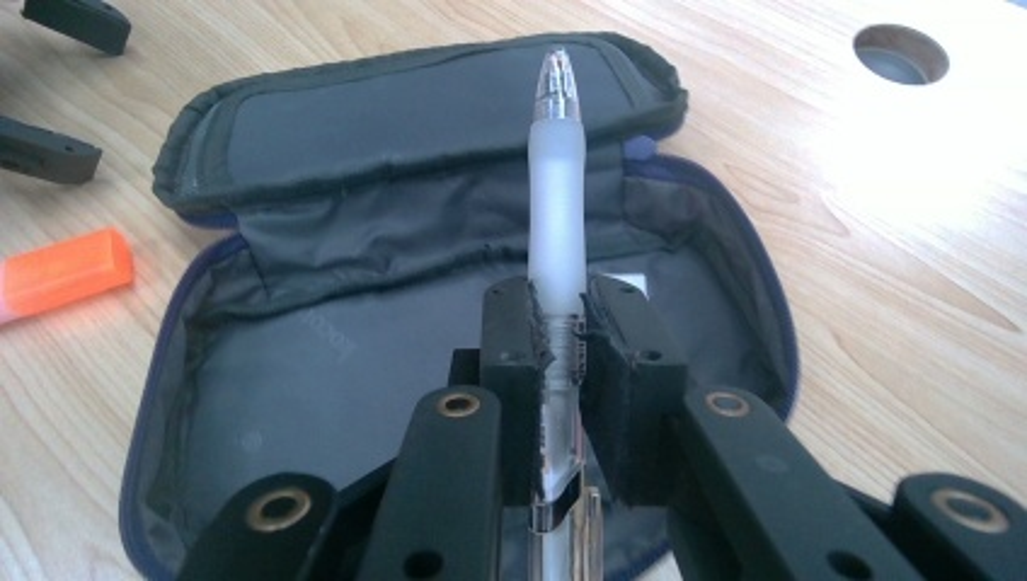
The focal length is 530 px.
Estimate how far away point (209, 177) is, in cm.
20.5
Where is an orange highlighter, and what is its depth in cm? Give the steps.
Location: (54, 274)
Opposite edges: (52, 244), (70, 302)
Size in pixels = sqrt((70 - 52)^2 + (302 - 244)^2) = 61 px
Real size ≈ 2.4 cm
Distance from the camera = focal length * real size / size in pixels = 530 * 2.4 / 61 = 20.9 cm
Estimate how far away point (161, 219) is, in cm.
23.1
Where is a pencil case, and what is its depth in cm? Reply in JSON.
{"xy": [352, 160], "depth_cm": 20.6}
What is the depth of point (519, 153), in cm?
20.4
